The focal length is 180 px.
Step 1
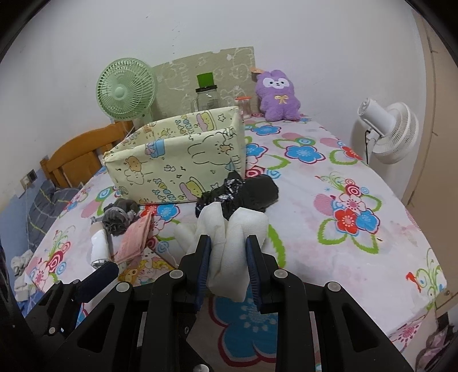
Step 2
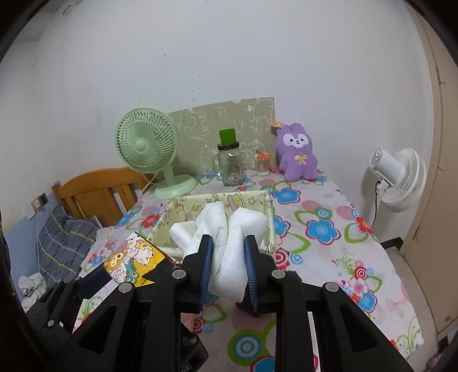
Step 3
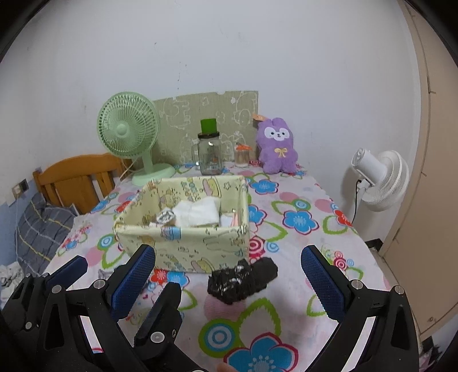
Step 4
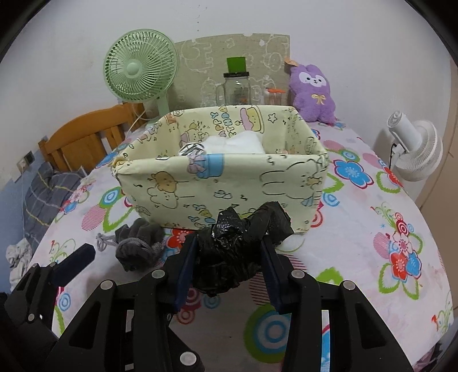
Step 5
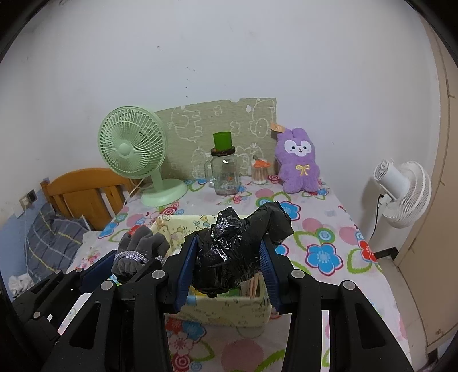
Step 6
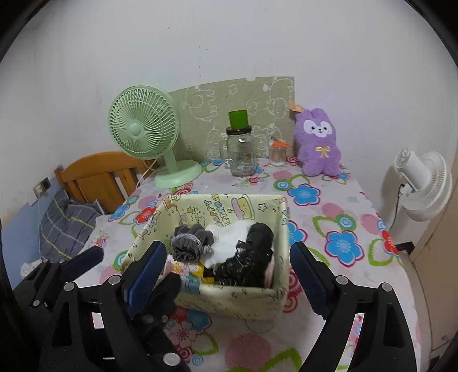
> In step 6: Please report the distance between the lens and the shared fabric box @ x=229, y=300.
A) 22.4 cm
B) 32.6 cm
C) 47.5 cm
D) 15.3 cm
D
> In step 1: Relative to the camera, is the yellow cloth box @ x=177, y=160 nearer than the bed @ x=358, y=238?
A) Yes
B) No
B
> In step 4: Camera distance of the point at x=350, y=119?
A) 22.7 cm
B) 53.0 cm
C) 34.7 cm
B
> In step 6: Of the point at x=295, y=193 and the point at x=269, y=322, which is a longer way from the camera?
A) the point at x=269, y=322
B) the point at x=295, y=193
B
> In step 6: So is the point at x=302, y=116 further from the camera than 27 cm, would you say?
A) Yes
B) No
A
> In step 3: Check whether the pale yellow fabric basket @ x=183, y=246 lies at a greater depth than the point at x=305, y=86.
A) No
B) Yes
A
